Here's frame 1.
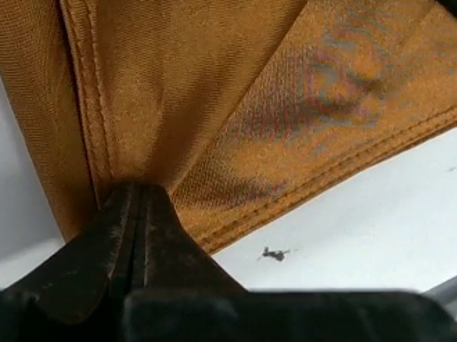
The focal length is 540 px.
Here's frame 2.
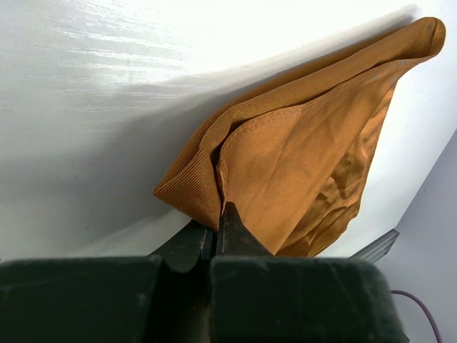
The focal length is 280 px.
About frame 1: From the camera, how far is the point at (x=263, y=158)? Roughly 16.7 cm
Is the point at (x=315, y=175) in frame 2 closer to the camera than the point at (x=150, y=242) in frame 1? No
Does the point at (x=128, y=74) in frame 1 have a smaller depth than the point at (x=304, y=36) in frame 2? Yes
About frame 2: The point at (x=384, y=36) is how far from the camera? Roughly 20.0 cm
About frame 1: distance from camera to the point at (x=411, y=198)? Roughly 22.6 cm
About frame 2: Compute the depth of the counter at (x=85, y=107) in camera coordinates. Roughly 9.9 cm
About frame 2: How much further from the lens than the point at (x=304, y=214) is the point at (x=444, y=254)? Roughly 35.6 cm
